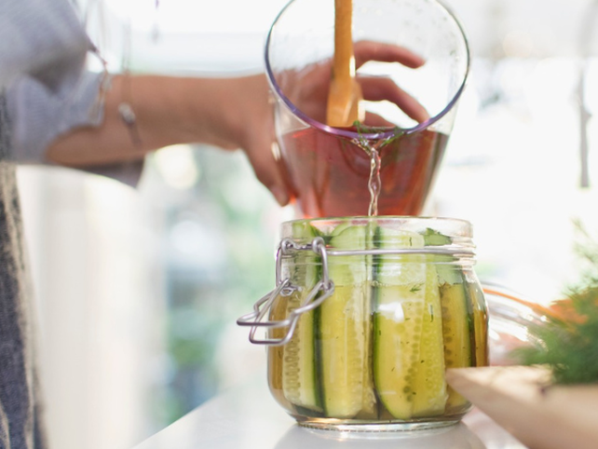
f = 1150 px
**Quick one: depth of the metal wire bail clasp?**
0.569 metres.

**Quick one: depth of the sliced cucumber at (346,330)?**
0.542 metres.

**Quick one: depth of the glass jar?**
0.544 metres.

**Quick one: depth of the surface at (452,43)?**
0.706 metres.

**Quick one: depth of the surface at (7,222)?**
0.754 metres.

